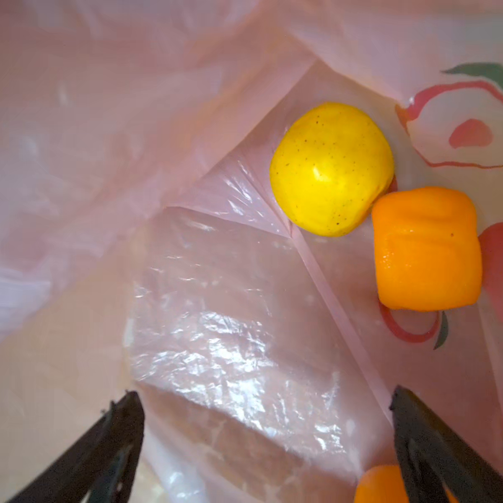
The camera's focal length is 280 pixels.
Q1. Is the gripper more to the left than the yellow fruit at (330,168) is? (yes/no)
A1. Yes

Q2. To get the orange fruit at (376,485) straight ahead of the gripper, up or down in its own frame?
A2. down

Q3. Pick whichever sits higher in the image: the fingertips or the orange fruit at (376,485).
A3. The fingertips

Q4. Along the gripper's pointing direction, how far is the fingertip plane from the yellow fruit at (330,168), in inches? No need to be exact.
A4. 4

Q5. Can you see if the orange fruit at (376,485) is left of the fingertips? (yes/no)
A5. No

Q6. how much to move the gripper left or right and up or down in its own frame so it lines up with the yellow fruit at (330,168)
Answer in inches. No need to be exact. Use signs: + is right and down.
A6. 1, -2

